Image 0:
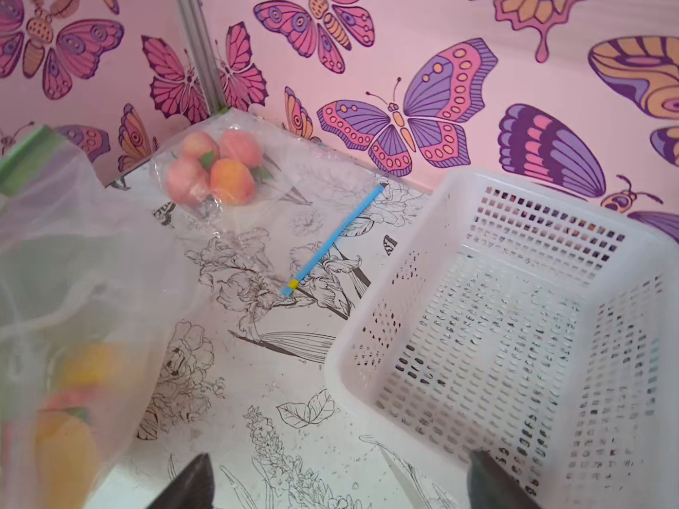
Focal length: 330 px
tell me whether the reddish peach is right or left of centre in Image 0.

Left

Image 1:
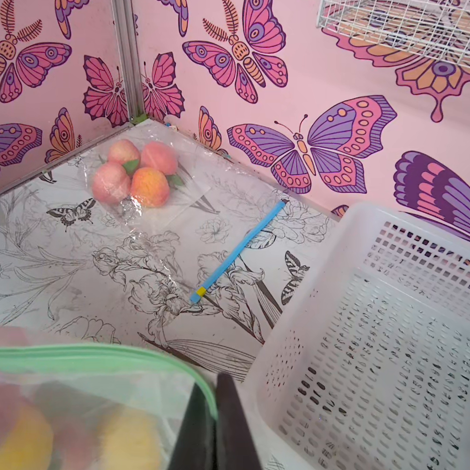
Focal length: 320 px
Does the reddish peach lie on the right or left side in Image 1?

Left

